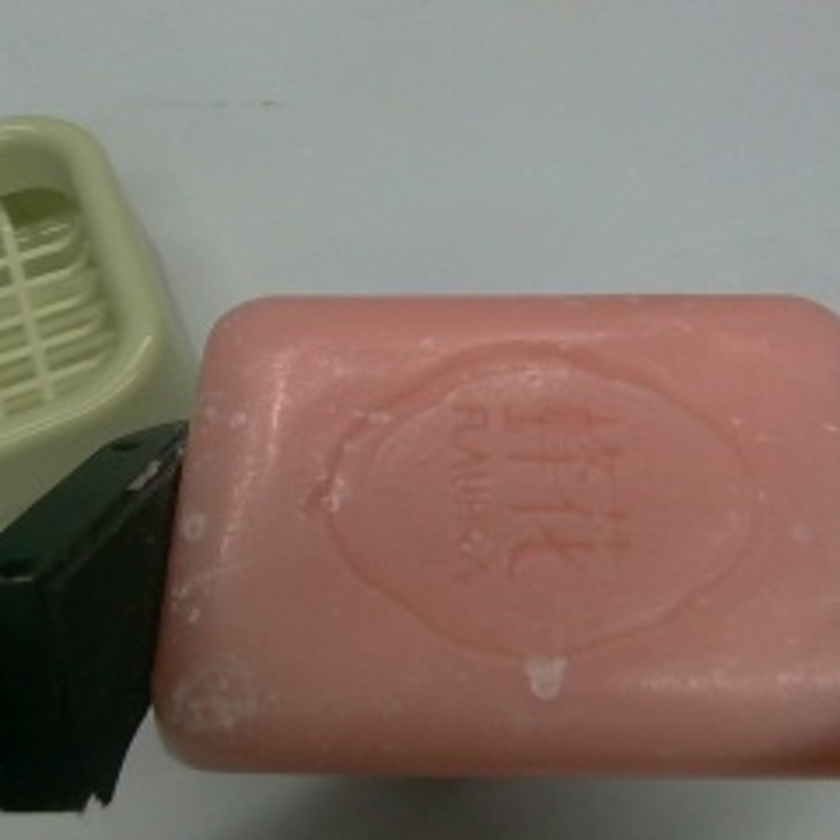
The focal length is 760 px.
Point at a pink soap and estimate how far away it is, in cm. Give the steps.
Pixel: (537, 565)
Edges: (542, 299), (542, 771)
Size in pixels = 771 - 299 = 472 px
Real size ≈ 4.9 cm
Distance = focal length · real size / size in pixels = 760 · 4.9 / 472 = 7.9 cm
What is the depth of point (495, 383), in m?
0.081
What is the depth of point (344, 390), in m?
0.082
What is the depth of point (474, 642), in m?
0.072
